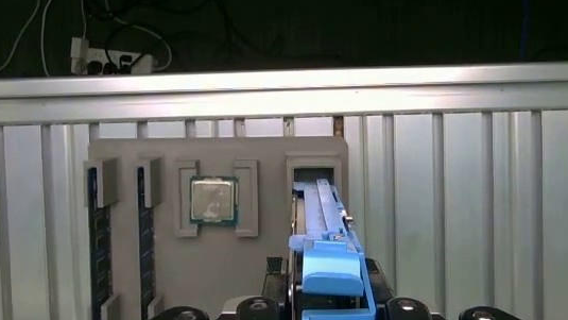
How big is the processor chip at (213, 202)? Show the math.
Actual size ≈ 3.5 cm
Edges: (213, 178), (213, 223)
Apparent size = 223 - 178 = 45 px
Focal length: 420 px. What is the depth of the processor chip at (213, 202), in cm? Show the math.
Distance from the camera = focal length * actual size / apparent size = 420 * 3.5 / 45 = 32.7 cm
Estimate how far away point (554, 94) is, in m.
0.335
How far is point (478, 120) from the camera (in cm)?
33.6
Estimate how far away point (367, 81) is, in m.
0.337
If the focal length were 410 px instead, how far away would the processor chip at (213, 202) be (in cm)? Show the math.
Distance from the camera = focal length * actual size / apparent size = 410 * 3.5 / 45 = 31.9 cm
